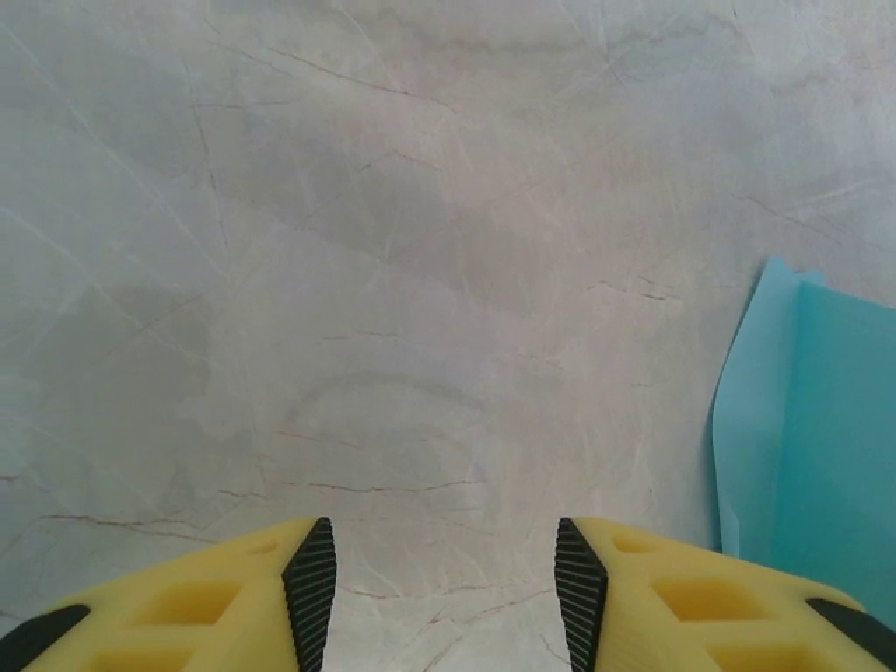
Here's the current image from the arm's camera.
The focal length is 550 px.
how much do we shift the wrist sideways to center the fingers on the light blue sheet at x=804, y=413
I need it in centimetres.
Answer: About 13.2 cm to the right.
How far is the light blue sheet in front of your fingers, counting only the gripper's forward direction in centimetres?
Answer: Still 9.7 cm.
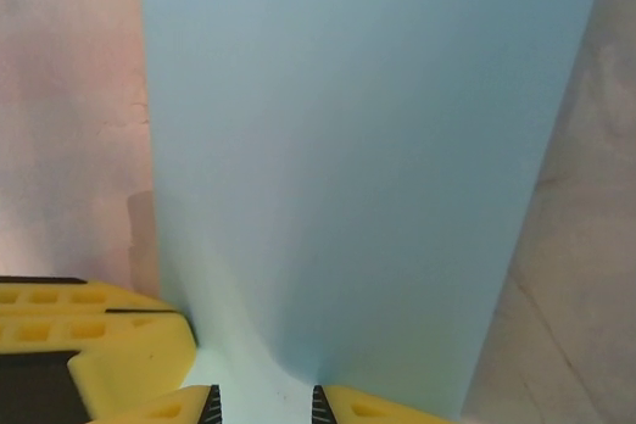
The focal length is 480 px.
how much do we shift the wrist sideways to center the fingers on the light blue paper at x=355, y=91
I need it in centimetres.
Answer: About 1.6 cm to the right.
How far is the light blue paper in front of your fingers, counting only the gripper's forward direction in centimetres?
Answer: Still 2.0 cm.
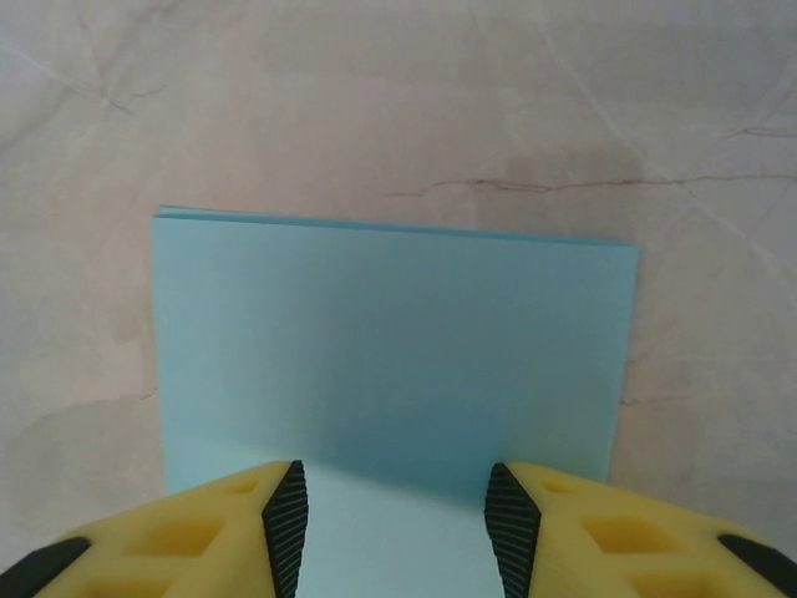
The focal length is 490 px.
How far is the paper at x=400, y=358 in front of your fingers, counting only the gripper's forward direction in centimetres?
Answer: Still 1.1 cm.
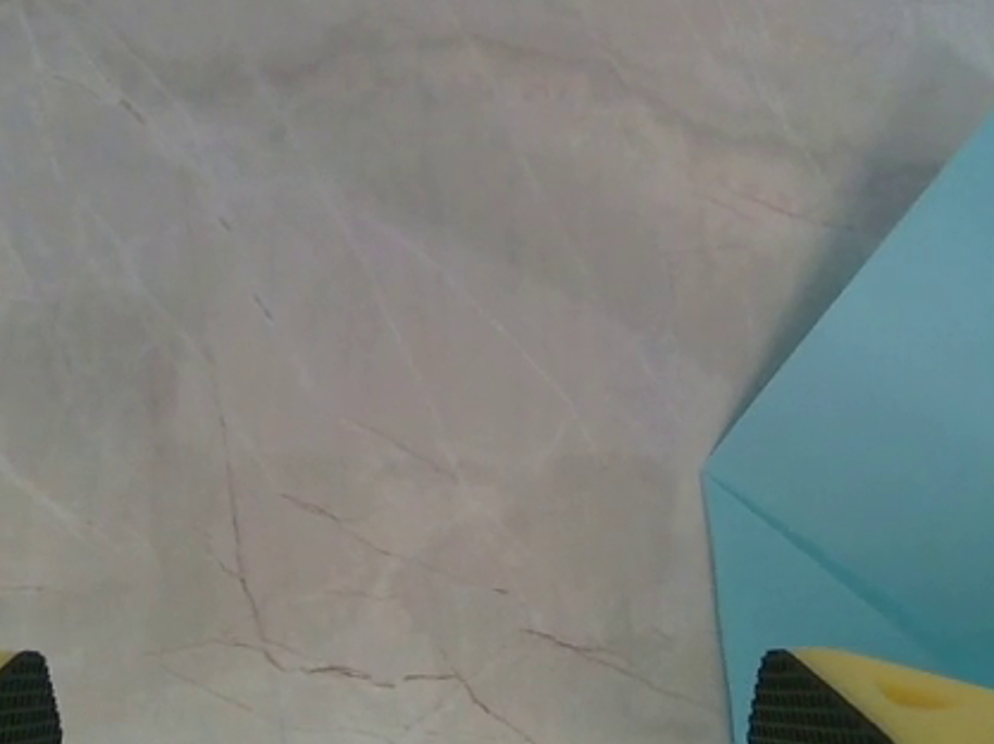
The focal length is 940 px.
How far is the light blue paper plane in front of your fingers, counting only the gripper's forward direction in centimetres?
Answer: Still 9.2 cm.
